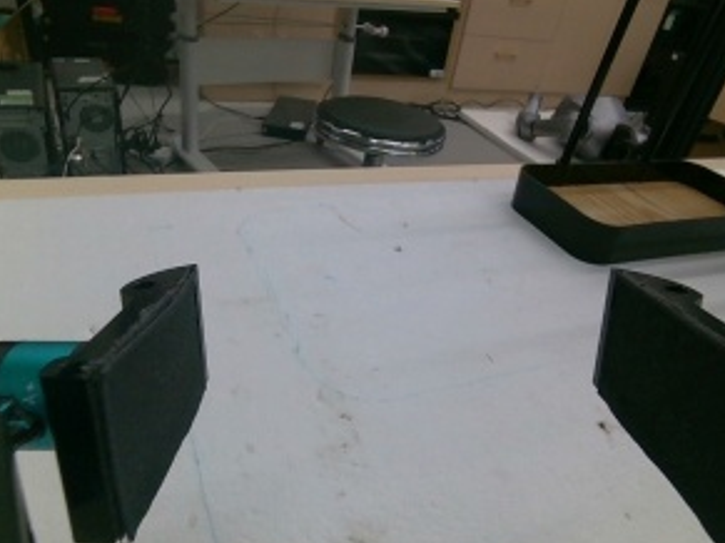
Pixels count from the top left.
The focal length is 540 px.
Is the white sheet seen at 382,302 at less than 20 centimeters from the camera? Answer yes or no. no
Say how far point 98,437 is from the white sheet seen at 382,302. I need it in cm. It comes to 23.7 centimeters.
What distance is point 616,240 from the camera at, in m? About 0.356 meters.
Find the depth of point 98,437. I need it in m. 0.066 meters, roughly.
